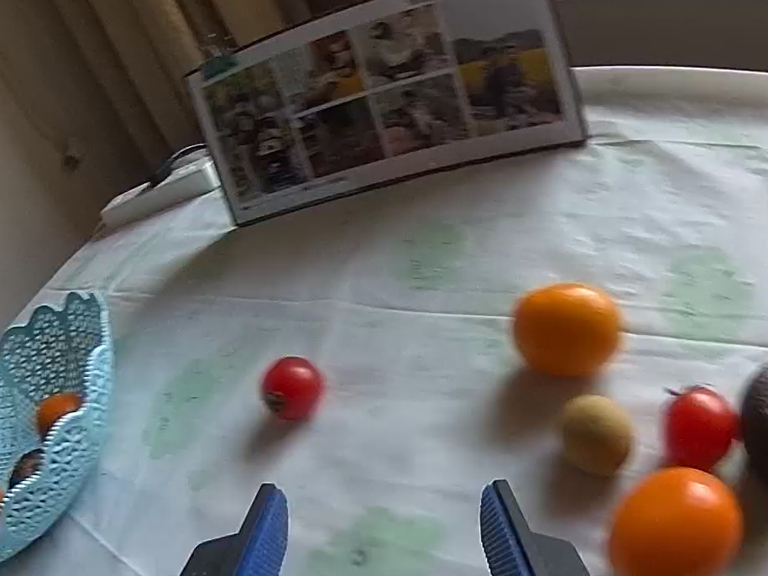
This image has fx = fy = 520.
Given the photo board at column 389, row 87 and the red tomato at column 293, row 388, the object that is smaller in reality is the red tomato.
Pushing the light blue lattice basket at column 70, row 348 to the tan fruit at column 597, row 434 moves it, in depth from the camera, closer
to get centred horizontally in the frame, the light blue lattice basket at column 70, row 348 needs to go right.
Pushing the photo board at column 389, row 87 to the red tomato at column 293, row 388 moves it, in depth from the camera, closer
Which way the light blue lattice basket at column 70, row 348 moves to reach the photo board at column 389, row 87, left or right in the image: right.
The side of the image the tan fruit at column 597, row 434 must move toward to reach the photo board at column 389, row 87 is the left.
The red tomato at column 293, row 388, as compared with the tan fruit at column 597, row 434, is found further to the left in the image.
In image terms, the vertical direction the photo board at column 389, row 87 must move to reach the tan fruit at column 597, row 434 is down.
